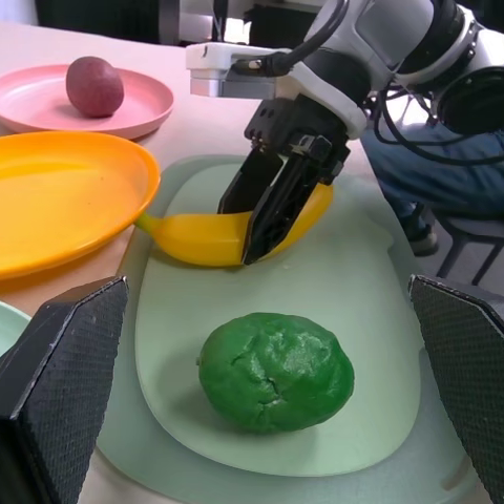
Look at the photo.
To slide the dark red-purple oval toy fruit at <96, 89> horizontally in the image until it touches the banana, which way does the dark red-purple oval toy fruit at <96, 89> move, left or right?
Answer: right
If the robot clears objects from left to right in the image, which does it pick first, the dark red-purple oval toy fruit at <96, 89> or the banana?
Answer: the dark red-purple oval toy fruit
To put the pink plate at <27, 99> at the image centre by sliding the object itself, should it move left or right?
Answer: right
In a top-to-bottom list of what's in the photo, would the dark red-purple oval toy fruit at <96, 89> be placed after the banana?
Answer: no
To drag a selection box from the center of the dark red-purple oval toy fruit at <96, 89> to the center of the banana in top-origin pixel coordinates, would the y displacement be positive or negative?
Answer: positive
